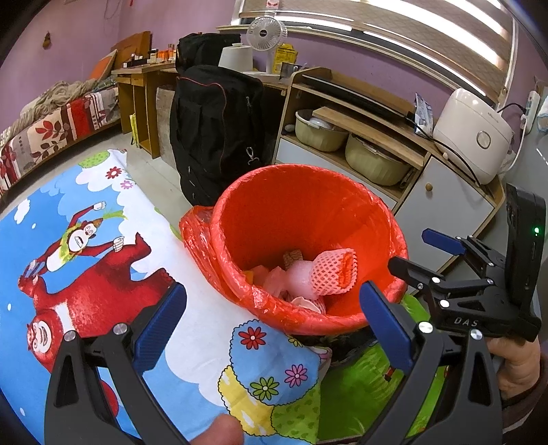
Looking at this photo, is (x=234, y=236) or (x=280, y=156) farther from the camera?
(x=280, y=156)

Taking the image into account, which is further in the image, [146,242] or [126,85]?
[126,85]

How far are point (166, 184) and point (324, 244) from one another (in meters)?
1.176

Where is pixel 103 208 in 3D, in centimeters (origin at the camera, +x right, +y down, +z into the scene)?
(-26.6, -2.7, 25.3)

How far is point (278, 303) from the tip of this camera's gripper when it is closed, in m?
0.055

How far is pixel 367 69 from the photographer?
0.637 metres

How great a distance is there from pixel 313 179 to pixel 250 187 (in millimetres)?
114

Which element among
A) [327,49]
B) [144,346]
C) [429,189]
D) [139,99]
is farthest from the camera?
[139,99]

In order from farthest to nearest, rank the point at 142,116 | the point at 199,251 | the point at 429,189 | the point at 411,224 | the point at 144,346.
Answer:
the point at 142,116, the point at 411,224, the point at 429,189, the point at 199,251, the point at 144,346

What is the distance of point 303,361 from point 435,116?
0.926 m

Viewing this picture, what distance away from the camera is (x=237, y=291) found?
0.189m

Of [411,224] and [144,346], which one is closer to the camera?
[144,346]

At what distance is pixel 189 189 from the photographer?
1007 millimetres

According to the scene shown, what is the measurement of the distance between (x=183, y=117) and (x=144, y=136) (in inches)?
38.63

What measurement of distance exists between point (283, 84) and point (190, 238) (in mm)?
717

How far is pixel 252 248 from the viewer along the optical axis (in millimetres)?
386

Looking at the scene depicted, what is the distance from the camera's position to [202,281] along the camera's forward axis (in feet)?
0.707

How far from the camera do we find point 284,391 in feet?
0.493

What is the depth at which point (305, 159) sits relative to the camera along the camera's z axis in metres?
0.736

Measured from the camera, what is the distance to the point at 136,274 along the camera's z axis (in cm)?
20.1

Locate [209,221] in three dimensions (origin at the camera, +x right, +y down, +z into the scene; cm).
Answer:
(-7.3, -0.4, 23.6)

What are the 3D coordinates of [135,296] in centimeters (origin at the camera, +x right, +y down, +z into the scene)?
(-14.8, 7.7, 18.3)

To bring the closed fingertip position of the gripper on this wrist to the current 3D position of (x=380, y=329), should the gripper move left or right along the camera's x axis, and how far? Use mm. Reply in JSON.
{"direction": "right", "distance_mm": 52}

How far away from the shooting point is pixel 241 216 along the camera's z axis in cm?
30.6

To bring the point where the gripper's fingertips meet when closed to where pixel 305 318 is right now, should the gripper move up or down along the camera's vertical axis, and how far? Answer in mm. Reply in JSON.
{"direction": "down", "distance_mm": 46}

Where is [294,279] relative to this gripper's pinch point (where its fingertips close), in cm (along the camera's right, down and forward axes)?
(4.2, 7.0, 26.6)

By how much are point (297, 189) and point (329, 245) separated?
13.4 centimetres
